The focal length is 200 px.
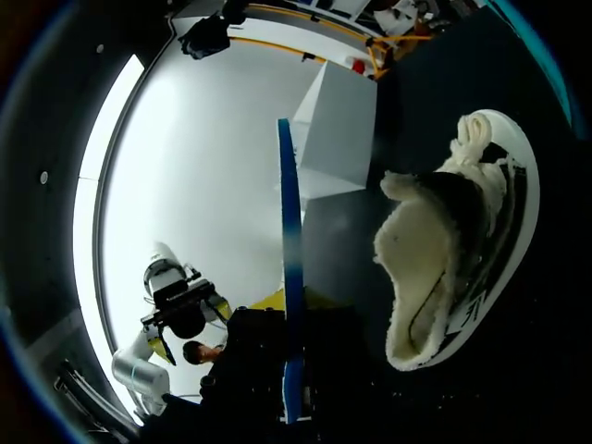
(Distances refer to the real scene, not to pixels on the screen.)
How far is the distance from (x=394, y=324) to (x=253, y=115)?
5.657 feet

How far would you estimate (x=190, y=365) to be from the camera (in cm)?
131.6

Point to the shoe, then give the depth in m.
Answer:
(453, 231), 0.067 m

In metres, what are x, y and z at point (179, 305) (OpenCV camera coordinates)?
(-0.173, 0.129, 0.233)

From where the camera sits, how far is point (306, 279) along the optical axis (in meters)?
0.566

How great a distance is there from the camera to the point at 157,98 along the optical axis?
4.161 ft

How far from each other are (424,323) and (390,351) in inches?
1.89

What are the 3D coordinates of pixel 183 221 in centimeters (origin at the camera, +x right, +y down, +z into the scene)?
(-93.1, 2.0, 142.8)

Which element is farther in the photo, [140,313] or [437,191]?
[140,313]

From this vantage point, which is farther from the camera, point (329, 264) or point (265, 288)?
point (265, 288)

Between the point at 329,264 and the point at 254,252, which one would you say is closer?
the point at 329,264

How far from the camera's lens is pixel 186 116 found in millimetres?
1358

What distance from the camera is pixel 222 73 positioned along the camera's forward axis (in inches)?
54.42

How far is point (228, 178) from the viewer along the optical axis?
4.879 ft

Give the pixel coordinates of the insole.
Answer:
(290,278)

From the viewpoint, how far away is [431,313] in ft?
0.500

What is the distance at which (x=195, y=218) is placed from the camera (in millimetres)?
1450

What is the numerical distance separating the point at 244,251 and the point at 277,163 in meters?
0.774

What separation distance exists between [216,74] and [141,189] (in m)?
1.270
